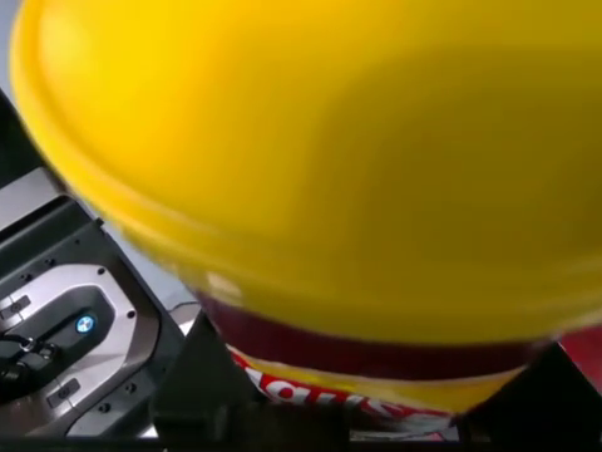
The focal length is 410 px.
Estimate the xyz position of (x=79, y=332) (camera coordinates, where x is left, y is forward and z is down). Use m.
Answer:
(0.218, 0.415, 0.105)

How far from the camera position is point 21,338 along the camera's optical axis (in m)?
0.387

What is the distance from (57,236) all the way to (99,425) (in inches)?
8.05

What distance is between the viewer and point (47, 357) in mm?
400

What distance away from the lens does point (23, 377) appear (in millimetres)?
386

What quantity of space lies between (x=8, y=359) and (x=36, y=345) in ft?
0.079

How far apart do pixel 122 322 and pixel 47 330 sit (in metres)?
0.075

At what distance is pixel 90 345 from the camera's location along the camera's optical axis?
15.80 inches

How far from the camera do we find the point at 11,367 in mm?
383

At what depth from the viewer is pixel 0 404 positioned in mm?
368

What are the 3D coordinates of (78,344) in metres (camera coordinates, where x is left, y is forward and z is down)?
(0.214, 0.406, 0.114)

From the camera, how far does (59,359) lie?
1.315ft

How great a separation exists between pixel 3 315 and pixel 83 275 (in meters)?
0.078

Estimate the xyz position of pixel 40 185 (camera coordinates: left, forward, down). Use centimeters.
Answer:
(29.1, 47.2, -4.5)

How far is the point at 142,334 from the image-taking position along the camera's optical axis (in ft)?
1.306

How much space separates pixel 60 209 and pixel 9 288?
0.094 m

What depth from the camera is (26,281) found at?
434mm
